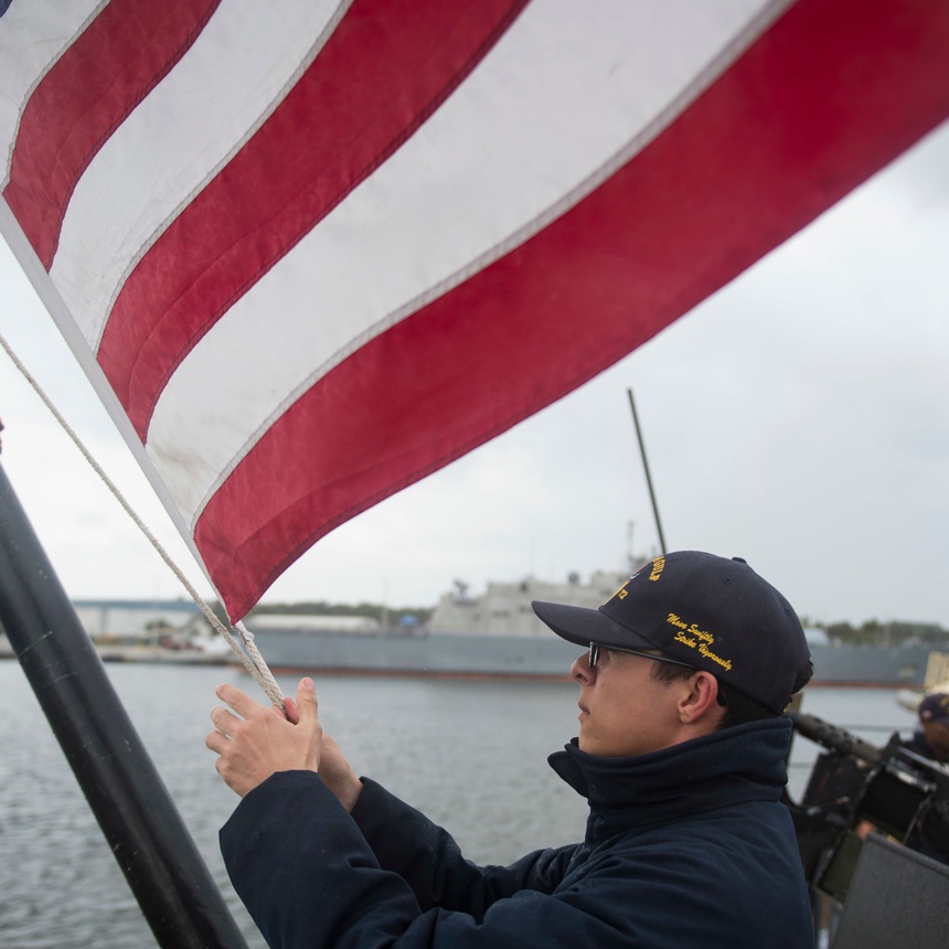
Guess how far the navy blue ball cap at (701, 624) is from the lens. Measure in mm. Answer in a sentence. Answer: The navy blue ball cap at (701, 624) is at a depth of 1161 millimetres.
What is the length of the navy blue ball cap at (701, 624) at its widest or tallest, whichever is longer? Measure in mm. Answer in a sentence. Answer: A ruler laid along the navy blue ball cap at (701, 624) would read about 283 millimetres.
